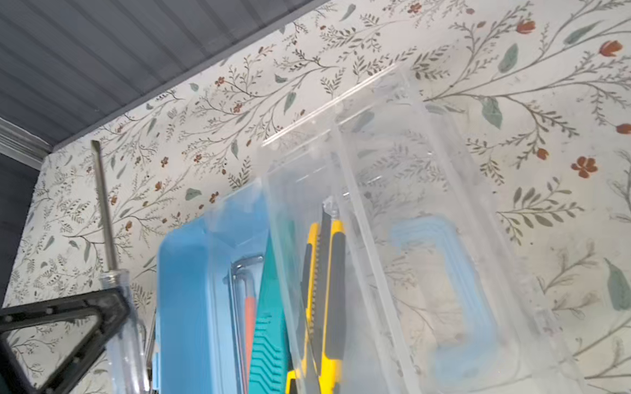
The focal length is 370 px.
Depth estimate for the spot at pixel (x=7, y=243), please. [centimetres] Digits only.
73.1
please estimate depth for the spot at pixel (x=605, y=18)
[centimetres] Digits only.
34.4
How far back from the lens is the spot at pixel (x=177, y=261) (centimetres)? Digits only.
41.0
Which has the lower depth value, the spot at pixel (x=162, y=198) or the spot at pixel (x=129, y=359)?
spot at pixel (x=129, y=359)
